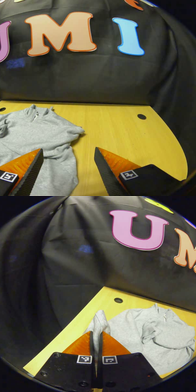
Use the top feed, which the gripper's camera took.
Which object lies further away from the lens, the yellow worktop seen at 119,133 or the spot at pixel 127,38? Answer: the spot at pixel 127,38
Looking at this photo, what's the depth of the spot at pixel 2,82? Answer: 44.7 cm
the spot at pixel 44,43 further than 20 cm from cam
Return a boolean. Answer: true
